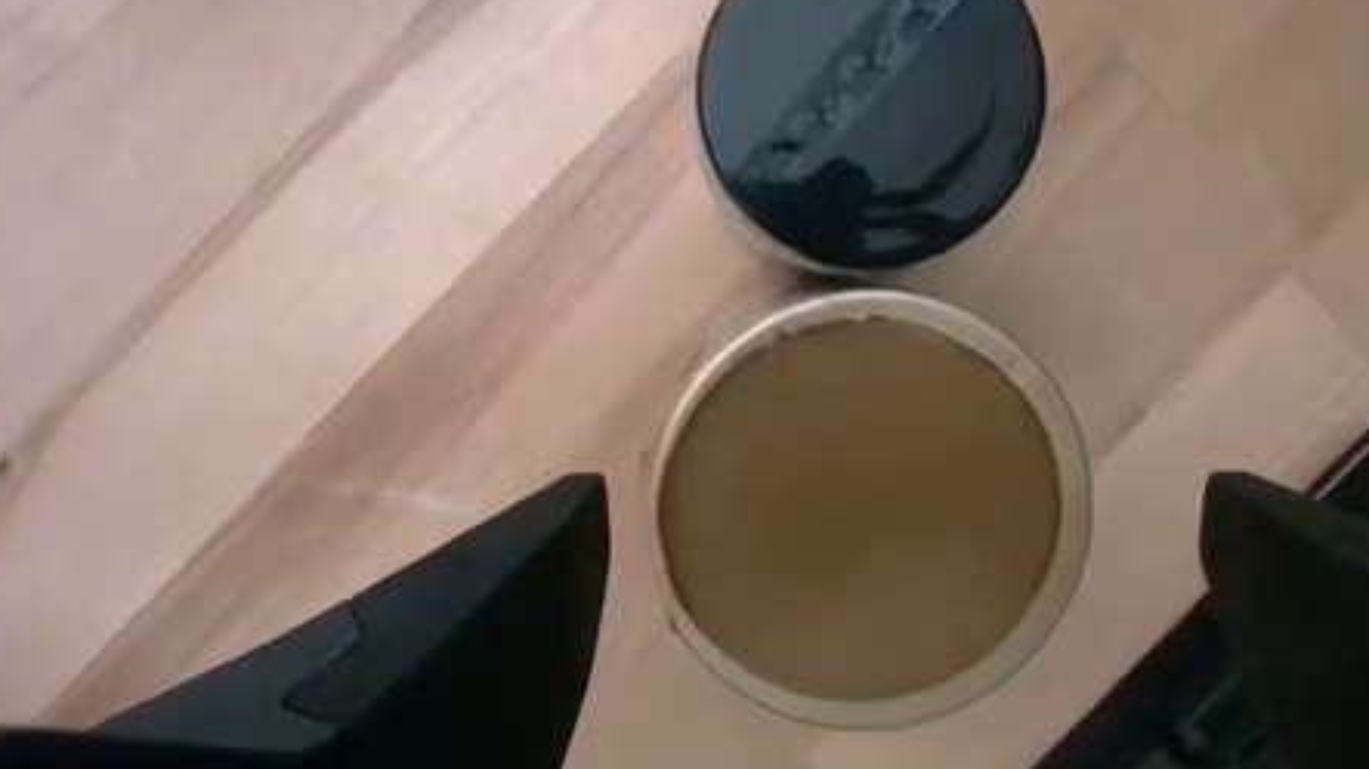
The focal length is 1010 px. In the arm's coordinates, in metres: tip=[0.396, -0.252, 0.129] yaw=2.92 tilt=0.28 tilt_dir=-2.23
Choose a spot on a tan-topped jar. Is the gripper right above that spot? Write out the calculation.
Tan-topped jar: at (873, 504)
Where the gripper would land: (860, 475)
Offset right in the image ≈ 0.002 m
Offset up in the image ≈ -0.004 m
Image right, in the arm's axes = (cos(yaw), sin(yaw)) = (cos(2.92), sin(2.92)) = (-0.976, 0.220)
Image up, in the arm's axes = (-sin(yaw), cos(yaw)) = (-0.220, -0.976)
Move = offset right × image right + offset up × image up = 0.002 × (-0.976, 0.220) + (-0.004) × (-0.220, -0.976) = (-0.001, 0.004) m
Target = tip + move = (0.396, -0.252) + (-0.001, 0.004) = (0.395, -0.248) m
Length of the move = √((-0.001)² + 0.004²) = 0.004 m
Lined up (within 0.02 m)? 0.004 < 0.02, so yes
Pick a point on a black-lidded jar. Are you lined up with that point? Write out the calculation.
Black-lidded jar: at (869, 88)
Where the gripper would land: (860, 475)
Offset right in the image ≈ 0.001 m
Offset up in the image ≈ 0.050 m
Image right, in the arm's axes = (cos(yaw), sin(yaw)) = (cos(2.92), sin(2.92)) = (-0.976, 0.220)
Image up, in the arm's axes = (-sin(yaw), cos(yaw)) = (-0.220, -0.976)
Move = offset right × image right + offset up × image up = 0.001 × (-0.976, 0.220) + 0.050 × (-0.220, -0.976) = (-0.012, -0.049) m
Target = tip + move = (0.396, -0.252) + (-0.012, -0.049) = (0.384, -0.301) m
Length of the move = √((-0.012)² + (-0.049)²) = 0.050 m
Lined up (within 0.02 m)? 0.050 ≥ 0.02, so no
